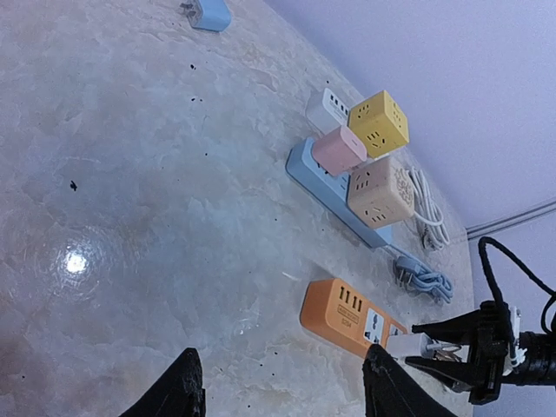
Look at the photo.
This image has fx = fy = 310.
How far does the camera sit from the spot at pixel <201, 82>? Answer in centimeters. 28.4
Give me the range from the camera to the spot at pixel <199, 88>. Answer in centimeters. 27.9
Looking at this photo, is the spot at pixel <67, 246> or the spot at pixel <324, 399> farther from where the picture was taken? spot at pixel <324, 399>
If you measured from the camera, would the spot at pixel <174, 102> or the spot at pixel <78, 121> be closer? spot at pixel <78, 121>
